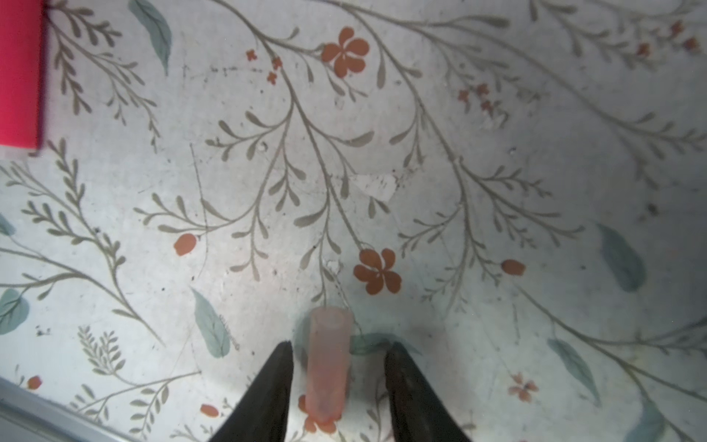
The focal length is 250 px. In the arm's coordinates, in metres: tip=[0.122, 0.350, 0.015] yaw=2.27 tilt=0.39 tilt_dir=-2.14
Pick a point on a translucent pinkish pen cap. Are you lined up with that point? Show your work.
Translucent pinkish pen cap: at (327, 392)
Where the gripper would land: (338, 357)
Gap right in the picture ≈ -0.004 m
Gap up in the picture ≈ -0.014 m
Picture right, in the arm's axes = (cos(yaw), sin(yaw)) = (cos(2.27), sin(2.27)) = (-0.644, 0.765)
Picture up, in the arm's axes = (-sin(yaw), cos(yaw)) = (-0.765, -0.644)
Move = gap right * picture right + gap up * picture up = -0.004 * (-0.644, 0.765) + (-0.014) * (-0.765, -0.644) = (0.013, 0.006) m
Target = tip + move = (0.122, 0.350) + (0.013, 0.006) = (0.135, 0.356) m
Length of the move = sqrt(0.013^2 + 0.006^2) = 0.014 m
Lined up (within 0.02 m)? 0.014 < 0.02, so yes
